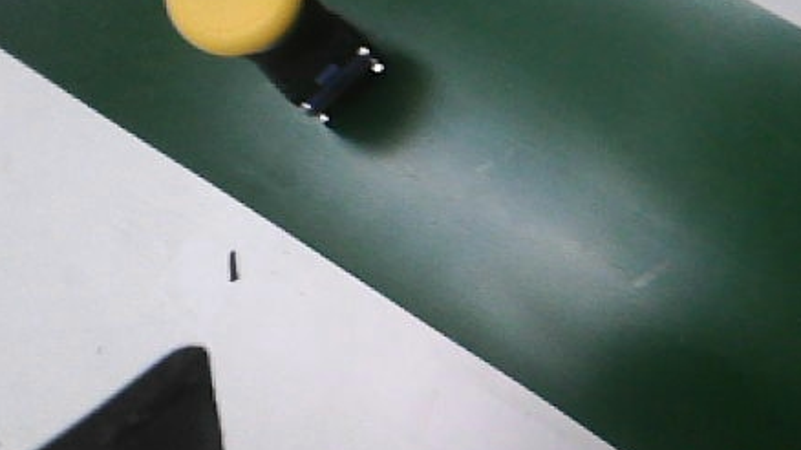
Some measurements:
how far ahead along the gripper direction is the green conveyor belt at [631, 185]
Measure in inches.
6.9
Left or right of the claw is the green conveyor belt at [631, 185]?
right
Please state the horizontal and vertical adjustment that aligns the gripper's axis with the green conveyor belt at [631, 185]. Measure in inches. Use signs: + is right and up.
1.4, -1.6
